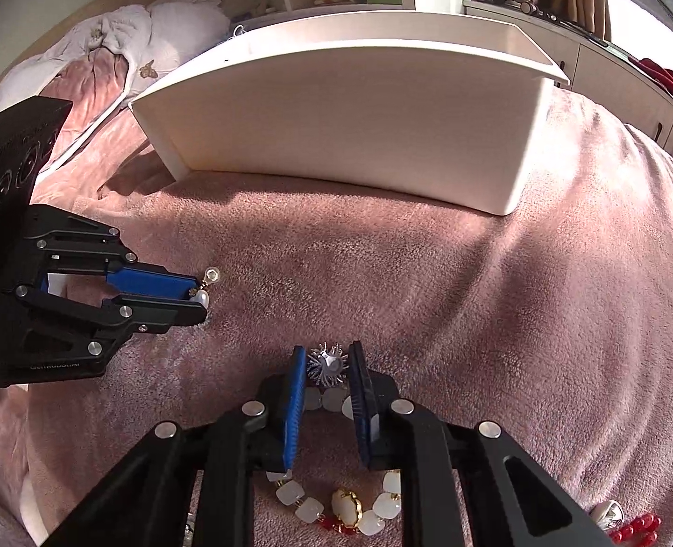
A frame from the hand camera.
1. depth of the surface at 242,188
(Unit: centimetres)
Approximately 19.8 cm.
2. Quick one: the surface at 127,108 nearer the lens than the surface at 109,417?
Nope.
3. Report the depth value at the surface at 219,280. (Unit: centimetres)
Approximately 15.6 cm.
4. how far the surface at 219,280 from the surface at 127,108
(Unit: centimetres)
Approximately 75.8 cm.
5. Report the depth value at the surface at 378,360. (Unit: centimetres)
Approximately 11.7 cm.
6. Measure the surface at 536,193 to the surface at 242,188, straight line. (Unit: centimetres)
Approximately 20.8 cm.
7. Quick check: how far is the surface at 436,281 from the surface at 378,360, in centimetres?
Approximately 4.8 cm.
